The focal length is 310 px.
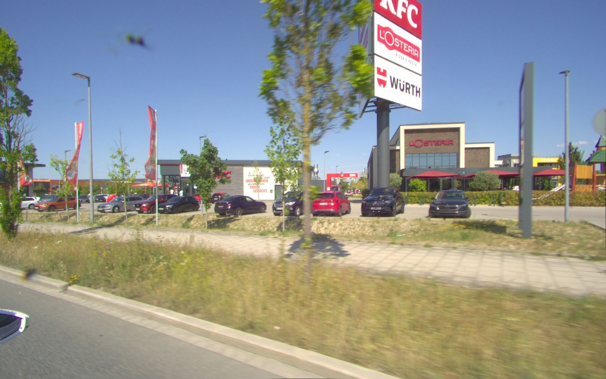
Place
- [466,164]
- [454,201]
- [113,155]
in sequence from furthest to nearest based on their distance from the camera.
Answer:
1. [466,164]
2. [113,155]
3. [454,201]

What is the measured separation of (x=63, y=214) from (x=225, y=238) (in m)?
28.0

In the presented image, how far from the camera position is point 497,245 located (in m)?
7.48

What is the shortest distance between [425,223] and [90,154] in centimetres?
1688

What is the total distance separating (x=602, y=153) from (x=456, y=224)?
20778 mm

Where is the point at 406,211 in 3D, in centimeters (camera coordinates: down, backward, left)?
(115, -2274, -760)

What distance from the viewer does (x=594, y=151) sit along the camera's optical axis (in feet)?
76.9

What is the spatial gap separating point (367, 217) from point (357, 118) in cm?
1459

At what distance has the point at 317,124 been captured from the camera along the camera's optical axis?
4.25 metres

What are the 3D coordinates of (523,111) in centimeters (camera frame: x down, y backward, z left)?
(-228, -877, -622)

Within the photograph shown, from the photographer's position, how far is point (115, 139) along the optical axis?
66.7 ft

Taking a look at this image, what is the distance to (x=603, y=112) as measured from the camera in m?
6.42

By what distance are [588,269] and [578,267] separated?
146 mm

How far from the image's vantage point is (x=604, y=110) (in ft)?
21.1

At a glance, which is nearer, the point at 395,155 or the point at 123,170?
the point at 123,170

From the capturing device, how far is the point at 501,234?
30.6ft

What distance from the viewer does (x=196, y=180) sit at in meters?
17.6

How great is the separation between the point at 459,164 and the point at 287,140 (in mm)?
32721

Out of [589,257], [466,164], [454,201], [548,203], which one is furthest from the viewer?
[466,164]

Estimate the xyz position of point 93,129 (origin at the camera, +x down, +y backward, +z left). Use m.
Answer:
(-3.21, -15.78, 10.69)

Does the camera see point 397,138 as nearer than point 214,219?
No

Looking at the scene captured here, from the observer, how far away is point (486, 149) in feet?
130

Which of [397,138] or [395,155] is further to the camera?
[397,138]
